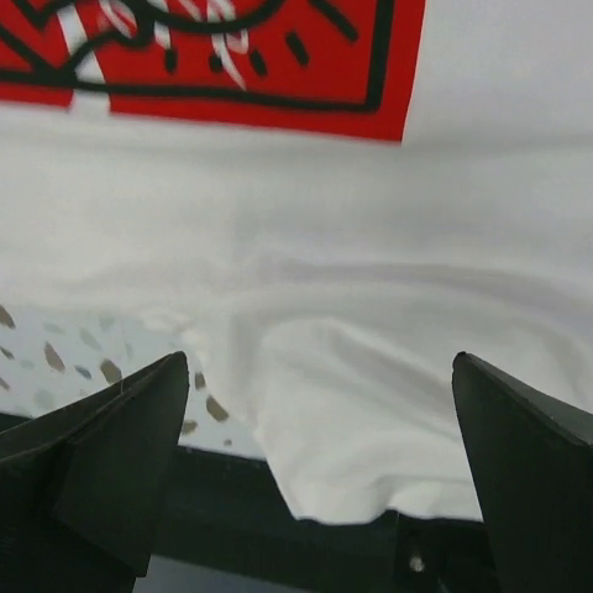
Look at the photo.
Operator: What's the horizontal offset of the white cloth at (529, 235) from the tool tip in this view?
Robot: 0.090 m to the right
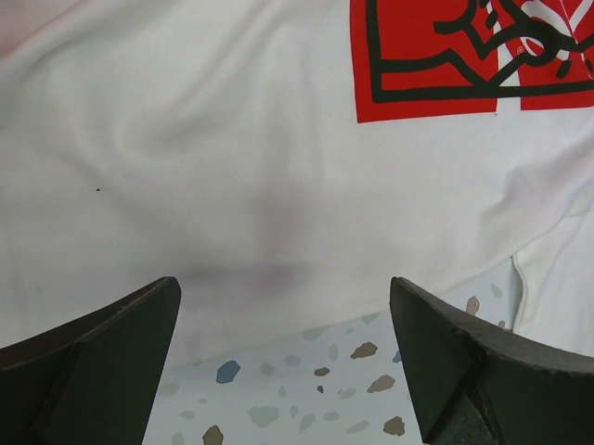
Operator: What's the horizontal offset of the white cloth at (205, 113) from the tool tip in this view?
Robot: 0.041 m to the left
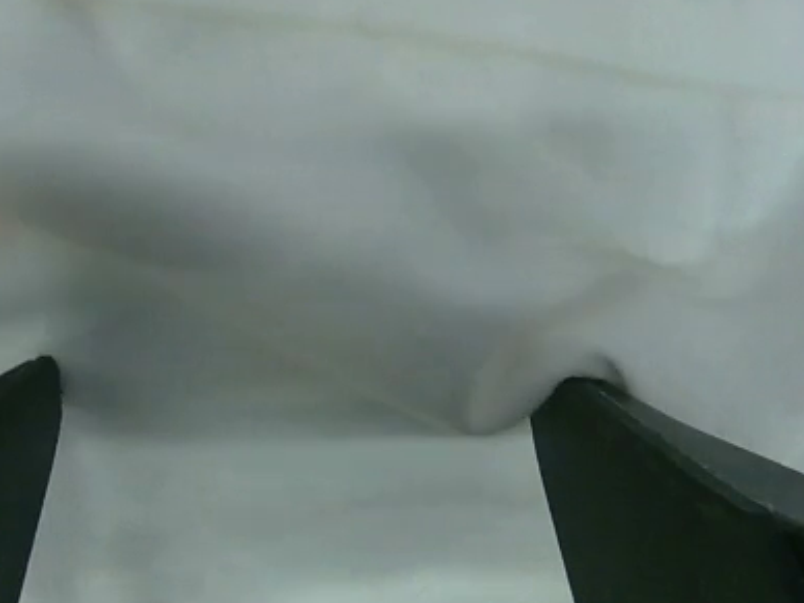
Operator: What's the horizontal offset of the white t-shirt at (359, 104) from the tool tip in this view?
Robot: 0.011 m to the right
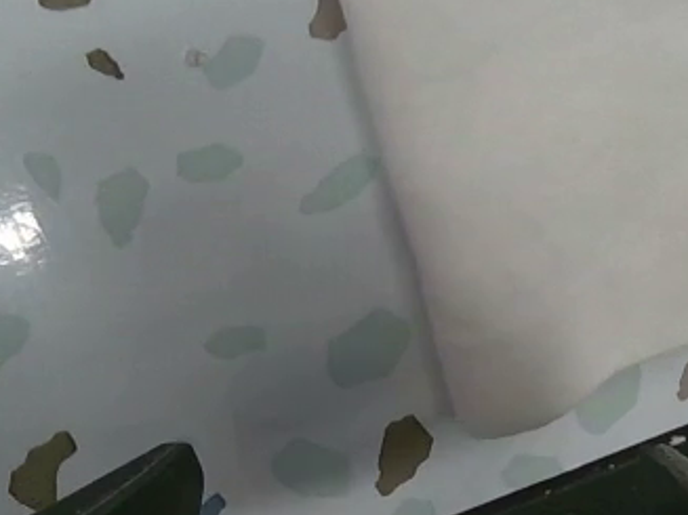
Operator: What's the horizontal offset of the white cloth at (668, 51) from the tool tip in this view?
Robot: 0.050 m to the right
